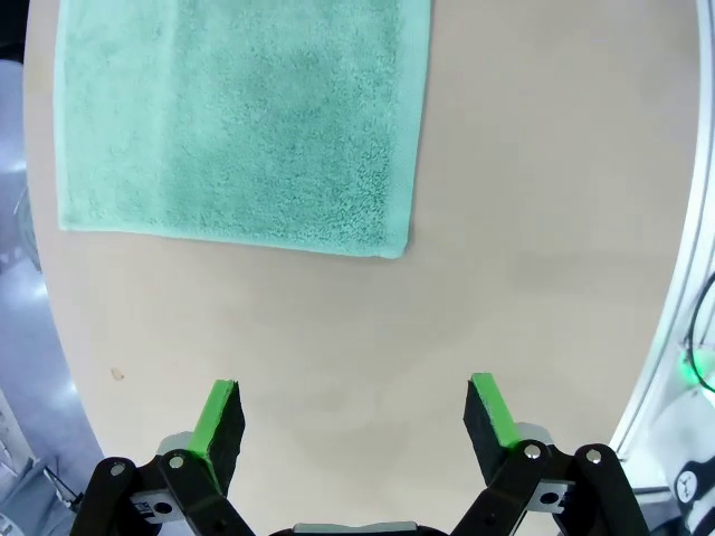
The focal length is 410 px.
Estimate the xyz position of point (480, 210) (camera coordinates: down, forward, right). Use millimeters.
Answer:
(-40, 245, 78)

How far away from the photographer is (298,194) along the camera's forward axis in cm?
26.8

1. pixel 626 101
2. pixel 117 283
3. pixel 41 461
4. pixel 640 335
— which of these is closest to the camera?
pixel 626 101

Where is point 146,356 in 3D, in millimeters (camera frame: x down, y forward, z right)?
(82, 361, -209)

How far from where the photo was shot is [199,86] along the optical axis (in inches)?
9.97

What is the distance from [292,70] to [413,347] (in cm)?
20.9

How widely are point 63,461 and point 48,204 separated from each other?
3.243 m

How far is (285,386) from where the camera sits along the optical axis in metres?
0.330

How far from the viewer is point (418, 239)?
260 mm

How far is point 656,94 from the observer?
0.619 feet

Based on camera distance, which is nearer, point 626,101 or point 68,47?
point 626,101

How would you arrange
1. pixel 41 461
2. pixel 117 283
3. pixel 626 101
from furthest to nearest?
pixel 41 461, pixel 117 283, pixel 626 101

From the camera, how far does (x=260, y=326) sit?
1.029 ft

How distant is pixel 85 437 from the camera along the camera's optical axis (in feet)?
6.898

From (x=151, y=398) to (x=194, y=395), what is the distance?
67 millimetres

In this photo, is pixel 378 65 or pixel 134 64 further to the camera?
pixel 134 64

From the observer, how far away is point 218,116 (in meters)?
0.259

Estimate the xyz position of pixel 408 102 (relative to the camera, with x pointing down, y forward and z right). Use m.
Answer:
(-0.104, 0.230, 0.031)

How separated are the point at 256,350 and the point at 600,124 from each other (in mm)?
303

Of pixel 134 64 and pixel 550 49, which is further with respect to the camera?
pixel 134 64

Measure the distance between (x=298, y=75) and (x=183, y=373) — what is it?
0.926 ft

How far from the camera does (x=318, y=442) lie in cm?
34.6

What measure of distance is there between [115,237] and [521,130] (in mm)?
335
